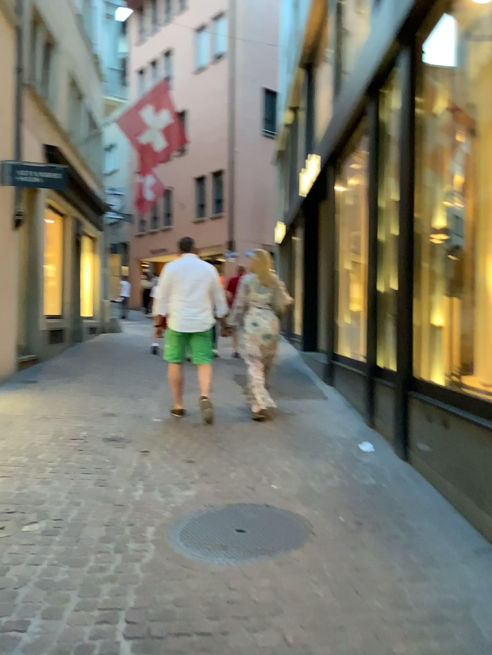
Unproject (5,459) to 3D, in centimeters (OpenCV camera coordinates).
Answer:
(-165, 90, 410)

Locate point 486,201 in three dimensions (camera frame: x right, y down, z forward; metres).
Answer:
(1.56, -0.82, 3.88)

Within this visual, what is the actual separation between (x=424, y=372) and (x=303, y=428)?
1160 mm

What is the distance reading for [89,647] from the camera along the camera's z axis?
6.90ft

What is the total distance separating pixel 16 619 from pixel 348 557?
4.59 ft

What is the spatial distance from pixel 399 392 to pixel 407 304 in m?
0.62

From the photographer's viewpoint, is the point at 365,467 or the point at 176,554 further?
the point at 365,467

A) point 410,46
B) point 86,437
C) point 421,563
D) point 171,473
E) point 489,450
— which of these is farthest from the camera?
point 86,437

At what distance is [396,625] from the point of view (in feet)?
7.15

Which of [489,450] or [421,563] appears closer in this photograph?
[421,563]

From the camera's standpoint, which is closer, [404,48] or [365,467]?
[365,467]

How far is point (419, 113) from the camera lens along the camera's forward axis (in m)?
4.28

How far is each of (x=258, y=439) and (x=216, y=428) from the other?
0.48 m

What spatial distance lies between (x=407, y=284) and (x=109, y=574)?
109 inches

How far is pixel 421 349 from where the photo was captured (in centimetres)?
419

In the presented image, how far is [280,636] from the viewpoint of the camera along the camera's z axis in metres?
2.13

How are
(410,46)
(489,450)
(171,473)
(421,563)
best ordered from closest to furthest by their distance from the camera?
1. (421,563)
2. (489,450)
3. (171,473)
4. (410,46)

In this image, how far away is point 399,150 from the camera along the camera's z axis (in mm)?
4347

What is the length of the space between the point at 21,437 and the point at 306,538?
8.76ft

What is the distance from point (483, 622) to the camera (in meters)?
2.18

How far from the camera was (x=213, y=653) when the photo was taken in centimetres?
205

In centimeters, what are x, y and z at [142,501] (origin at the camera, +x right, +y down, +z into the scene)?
(-59, 100, 345)

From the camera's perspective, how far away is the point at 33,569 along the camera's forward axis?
8.76 feet
